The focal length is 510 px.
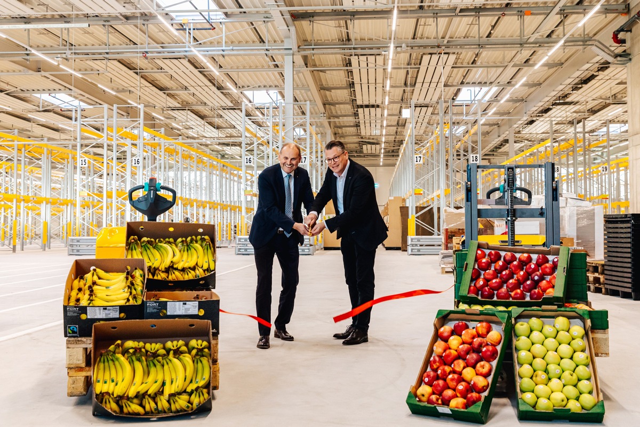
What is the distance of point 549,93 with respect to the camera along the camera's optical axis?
20.0 metres

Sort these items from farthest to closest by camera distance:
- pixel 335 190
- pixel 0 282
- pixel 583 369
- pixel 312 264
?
pixel 312 264
pixel 0 282
pixel 335 190
pixel 583 369

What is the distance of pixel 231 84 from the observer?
2009cm

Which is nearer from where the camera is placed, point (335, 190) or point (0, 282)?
point (335, 190)

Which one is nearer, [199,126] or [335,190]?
[335,190]

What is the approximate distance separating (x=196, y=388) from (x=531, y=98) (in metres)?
22.8

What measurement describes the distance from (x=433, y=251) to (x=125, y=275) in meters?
15.0

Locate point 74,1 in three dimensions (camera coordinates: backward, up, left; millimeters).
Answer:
(-12391, 5106, 5930)

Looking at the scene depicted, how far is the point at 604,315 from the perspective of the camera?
3.02 metres

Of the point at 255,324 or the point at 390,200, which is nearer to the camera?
the point at 255,324

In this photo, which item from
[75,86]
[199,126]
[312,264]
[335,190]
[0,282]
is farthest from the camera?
[199,126]

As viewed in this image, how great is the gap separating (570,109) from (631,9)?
1174 centimetres

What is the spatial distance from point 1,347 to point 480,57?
1724 cm

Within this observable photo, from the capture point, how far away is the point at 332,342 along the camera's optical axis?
14.7 feet

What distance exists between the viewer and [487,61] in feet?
60.5

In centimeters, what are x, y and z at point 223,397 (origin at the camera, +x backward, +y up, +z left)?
(-301, -108, 56)

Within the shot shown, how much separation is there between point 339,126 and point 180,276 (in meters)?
26.6

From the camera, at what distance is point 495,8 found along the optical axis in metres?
13.7

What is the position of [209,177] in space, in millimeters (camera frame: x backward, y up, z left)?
(-26234, 1840, 5630)

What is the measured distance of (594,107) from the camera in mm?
24469

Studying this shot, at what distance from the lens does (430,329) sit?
5082 mm

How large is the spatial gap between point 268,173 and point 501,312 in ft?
7.38

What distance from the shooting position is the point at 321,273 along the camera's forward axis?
10922mm
